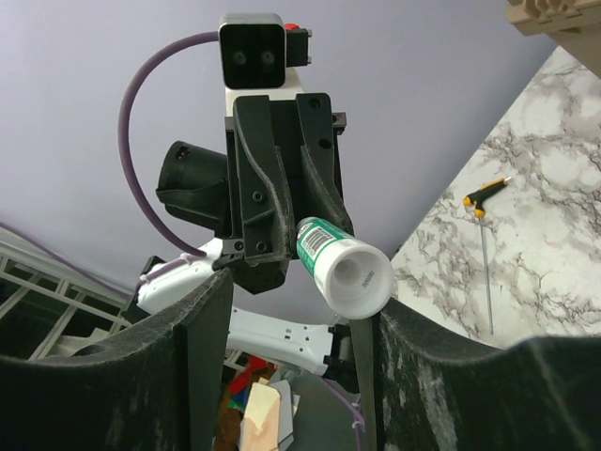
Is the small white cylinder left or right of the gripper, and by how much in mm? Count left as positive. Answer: -19
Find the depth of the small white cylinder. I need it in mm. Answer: 100
